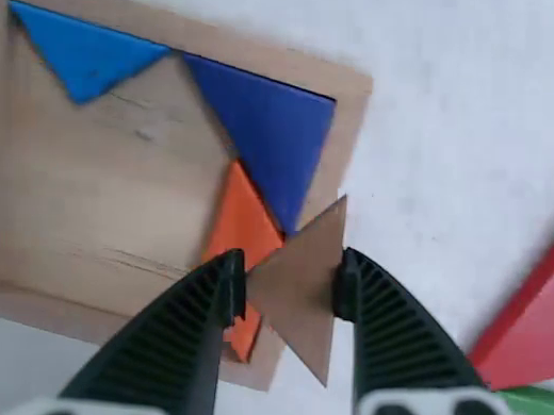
measured depth of the point at (x=180, y=348)	94 mm.
depth of the point at (x=18, y=317)	188 mm.
distance from the point at (x=18, y=317) to the point at (x=65, y=309)	19 mm.
depth reading for the point at (x=489, y=315)	176 mm.
camera-nearest of the point at (x=419, y=85) and the point at (x=65, y=309)	The point at (x=419, y=85).
